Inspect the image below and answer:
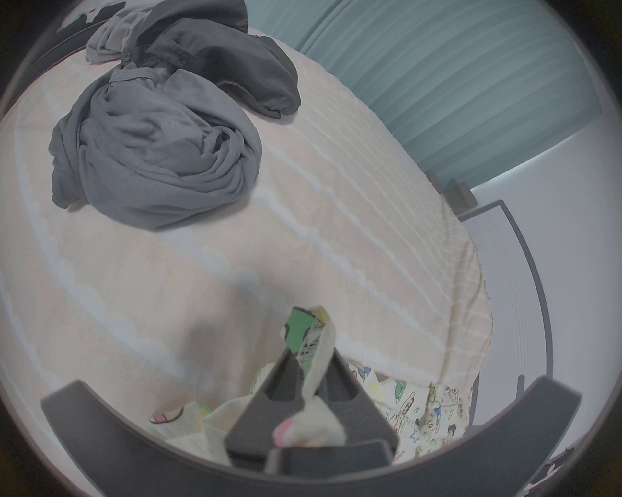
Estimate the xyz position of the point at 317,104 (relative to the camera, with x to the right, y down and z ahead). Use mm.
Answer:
(18, -357, 336)

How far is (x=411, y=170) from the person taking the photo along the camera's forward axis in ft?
2.24

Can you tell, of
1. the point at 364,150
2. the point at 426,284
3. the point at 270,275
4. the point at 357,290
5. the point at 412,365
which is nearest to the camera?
the point at 270,275

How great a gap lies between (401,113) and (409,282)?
1.30m

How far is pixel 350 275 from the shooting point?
0.621 ft

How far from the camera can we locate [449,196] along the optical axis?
122.2cm

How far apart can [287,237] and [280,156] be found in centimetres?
11.2

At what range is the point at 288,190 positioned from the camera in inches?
7.03

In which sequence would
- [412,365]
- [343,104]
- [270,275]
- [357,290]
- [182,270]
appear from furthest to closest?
[343,104] → [412,365] → [357,290] → [270,275] → [182,270]

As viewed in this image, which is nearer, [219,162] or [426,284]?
[219,162]

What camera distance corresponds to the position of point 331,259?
180 millimetres

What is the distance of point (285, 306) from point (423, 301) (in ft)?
0.98

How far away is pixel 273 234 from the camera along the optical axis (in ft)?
0.49

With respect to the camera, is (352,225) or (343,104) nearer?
(352,225)

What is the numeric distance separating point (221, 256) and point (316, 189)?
0.14 metres

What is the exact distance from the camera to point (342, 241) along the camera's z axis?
20.1 cm

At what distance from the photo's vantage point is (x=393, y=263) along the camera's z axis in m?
0.26

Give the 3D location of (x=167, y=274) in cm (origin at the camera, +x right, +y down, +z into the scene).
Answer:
(-9.7, 1.8, 9.2)

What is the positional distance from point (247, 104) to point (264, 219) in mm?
189

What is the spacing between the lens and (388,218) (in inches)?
11.98

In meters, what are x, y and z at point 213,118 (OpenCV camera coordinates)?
(-0.083, -0.112, 0.109)

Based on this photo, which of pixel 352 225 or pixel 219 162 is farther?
pixel 352 225

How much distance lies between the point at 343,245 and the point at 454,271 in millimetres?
597
